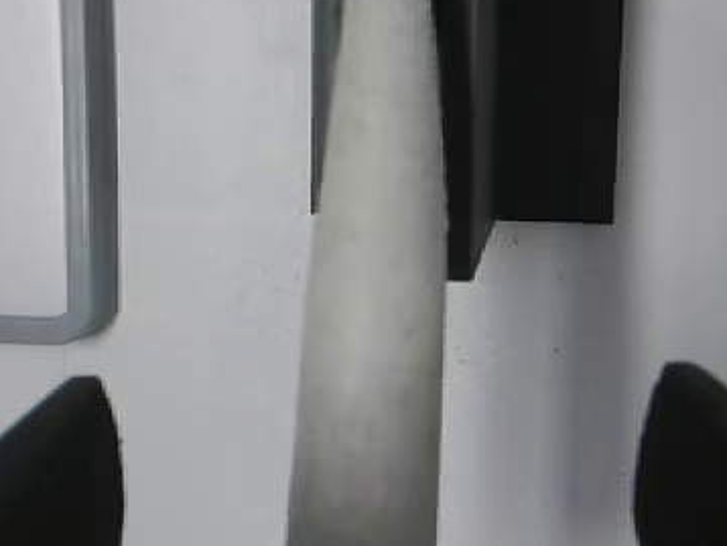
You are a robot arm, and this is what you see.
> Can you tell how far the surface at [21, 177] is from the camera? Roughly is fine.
270mm
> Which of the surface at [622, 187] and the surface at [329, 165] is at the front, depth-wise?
the surface at [329, 165]
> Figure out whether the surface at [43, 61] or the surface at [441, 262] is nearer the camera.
the surface at [441, 262]
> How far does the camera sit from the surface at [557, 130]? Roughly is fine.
246mm
